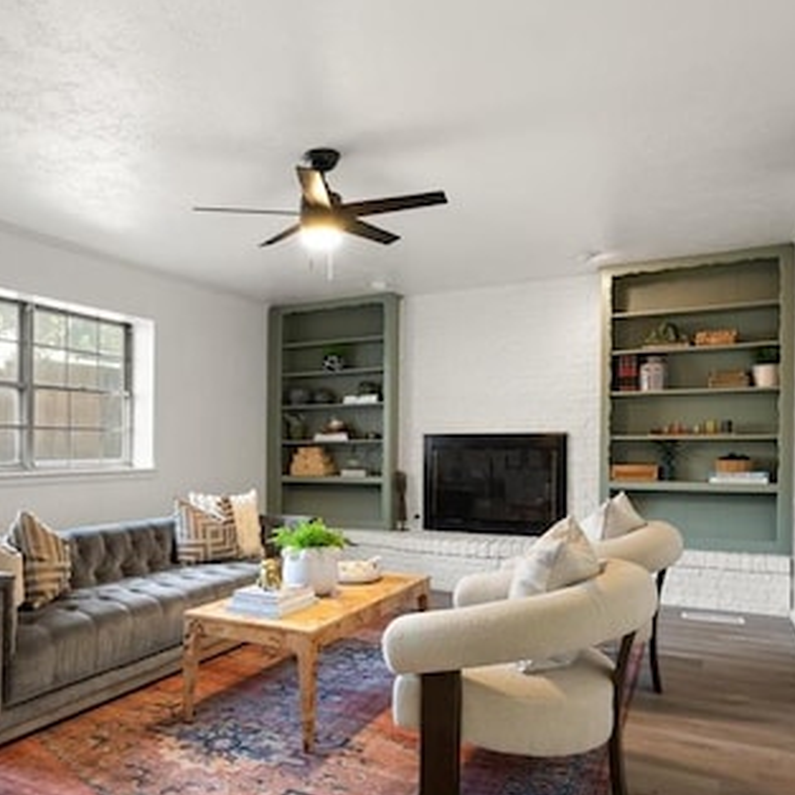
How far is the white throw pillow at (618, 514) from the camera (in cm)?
333.0
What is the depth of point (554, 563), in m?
2.264
